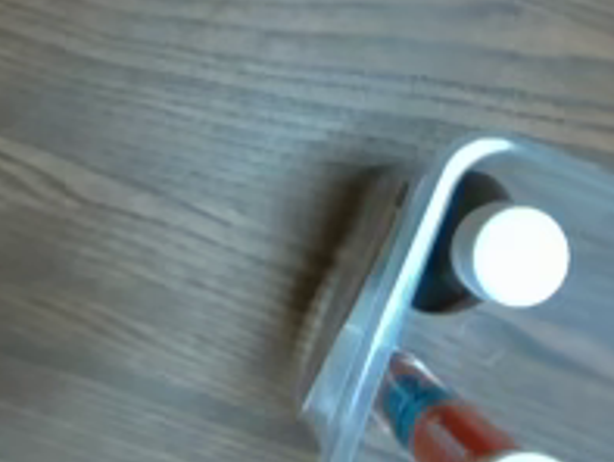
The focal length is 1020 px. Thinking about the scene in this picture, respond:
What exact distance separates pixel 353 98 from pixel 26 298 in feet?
0.50

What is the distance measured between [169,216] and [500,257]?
144 mm

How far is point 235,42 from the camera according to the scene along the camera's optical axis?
40.0 cm

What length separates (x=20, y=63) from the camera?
381 millimetres

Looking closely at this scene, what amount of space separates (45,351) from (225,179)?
9.8 cm

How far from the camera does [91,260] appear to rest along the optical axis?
1.292 feet

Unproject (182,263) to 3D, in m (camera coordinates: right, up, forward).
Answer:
(-0.051, -0.013, 0.402)

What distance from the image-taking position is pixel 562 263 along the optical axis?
31.2 centimetres

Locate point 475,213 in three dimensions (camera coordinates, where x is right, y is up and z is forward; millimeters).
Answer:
(49, 6, 311)

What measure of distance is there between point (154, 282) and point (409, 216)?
12.3cm

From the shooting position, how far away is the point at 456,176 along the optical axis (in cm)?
32.5

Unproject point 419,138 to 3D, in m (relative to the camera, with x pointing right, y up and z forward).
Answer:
(0.044, 0.038, 0.421)

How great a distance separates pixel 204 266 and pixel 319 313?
5.1 centimetres

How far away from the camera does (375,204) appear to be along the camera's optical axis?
1.374 ft

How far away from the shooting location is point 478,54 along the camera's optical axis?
0.42m

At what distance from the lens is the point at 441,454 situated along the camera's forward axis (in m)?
0.32

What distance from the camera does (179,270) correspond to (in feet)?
1.32
